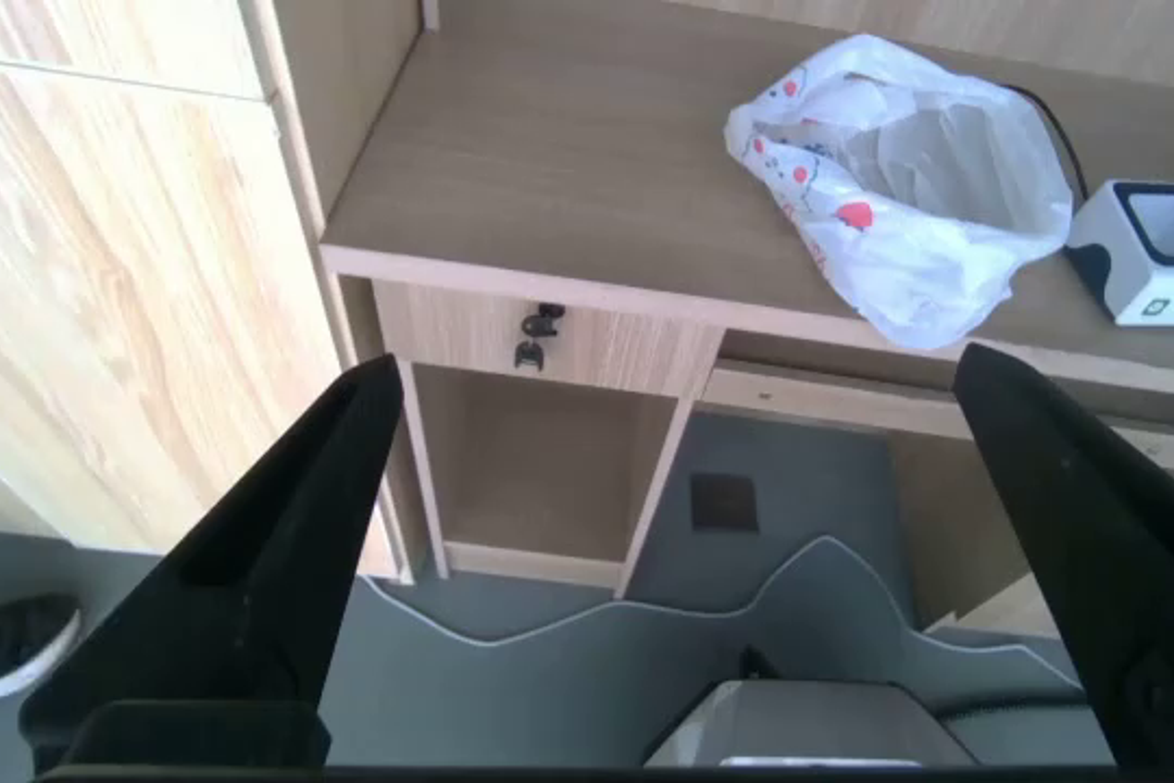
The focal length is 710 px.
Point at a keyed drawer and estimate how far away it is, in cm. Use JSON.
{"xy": [620, 351], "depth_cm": 61.1}
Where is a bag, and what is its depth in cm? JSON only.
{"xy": [901, 155], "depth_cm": 67.1}
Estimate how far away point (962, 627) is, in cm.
108.3
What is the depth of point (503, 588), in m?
1.103
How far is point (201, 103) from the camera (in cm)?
43.4
